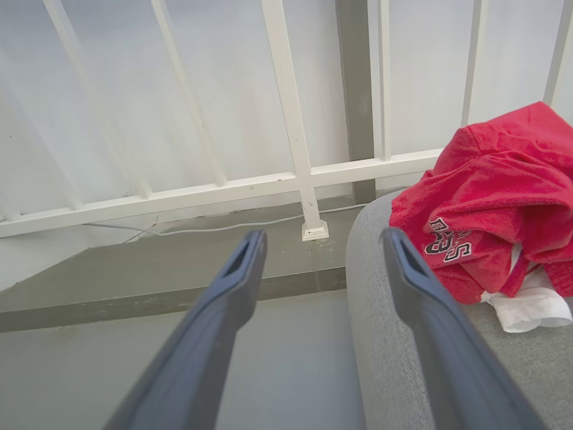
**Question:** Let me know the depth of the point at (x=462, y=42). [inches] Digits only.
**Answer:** 29.2

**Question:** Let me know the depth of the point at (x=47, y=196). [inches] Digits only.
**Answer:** 35.2

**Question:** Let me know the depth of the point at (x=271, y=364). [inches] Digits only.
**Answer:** 23.6

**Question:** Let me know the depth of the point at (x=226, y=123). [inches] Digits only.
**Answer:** 35.9

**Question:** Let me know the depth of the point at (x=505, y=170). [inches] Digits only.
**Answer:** 6.7

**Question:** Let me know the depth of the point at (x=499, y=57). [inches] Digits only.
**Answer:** 29.8

